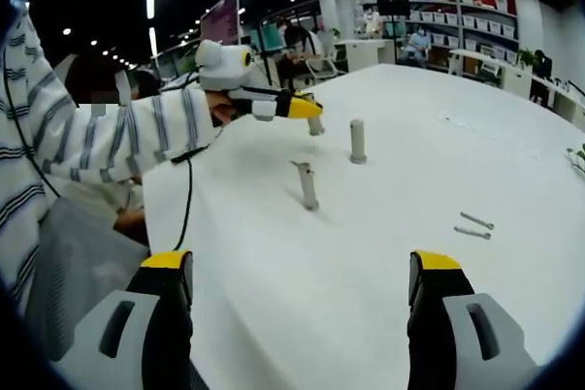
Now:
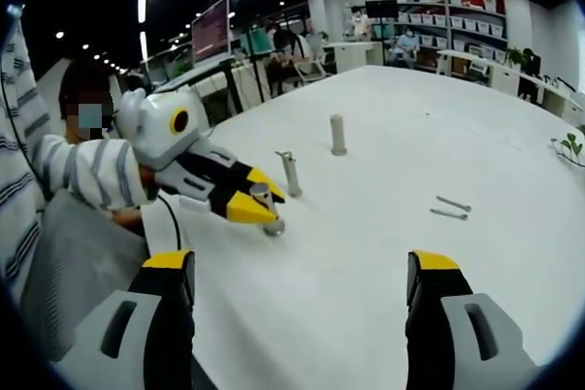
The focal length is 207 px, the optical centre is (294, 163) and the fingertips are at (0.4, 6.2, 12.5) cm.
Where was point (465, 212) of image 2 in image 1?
[488, 231]
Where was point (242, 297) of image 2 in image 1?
[246, 300]
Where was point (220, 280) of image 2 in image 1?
[225, 285]
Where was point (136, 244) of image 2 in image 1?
[139, 252]
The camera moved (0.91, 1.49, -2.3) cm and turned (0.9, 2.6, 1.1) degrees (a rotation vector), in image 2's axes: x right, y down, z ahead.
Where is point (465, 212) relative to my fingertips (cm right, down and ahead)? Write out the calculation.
Same point in image 1: (488, 231)
Lens distortion: too large to triangulate
Depth by eye ≈ 18.3 cm
Right of the camera ≈ 20.8 cm
Down from the camera ≈ 6.0 cm
From the fingertips = (right, down, depth) − fingertips = (20.8, 6.0, 18.3) − (0.4, 6.2, 12.5) = (20.4, -0.2, 5.8) cm
If I closed now, would that point be between the fingertips? no
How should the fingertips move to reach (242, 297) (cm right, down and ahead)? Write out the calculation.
Same point in image 1: (246, 300)
Lens distortion: too large to triangulate
Depth by eye ≈ 16.4 cm
Right of the camera ≈ -5.1 cm
Down from the camera ≈ 12.9 cm
From the fingertips = (right, down, depth) − fingertips = (-5.1, 12.9, 16.4) − (0.4, 6.2, 12.5) = (-5.5, 6.7, 3.9) cm
If I closed now, would that point be between the fingertips? no
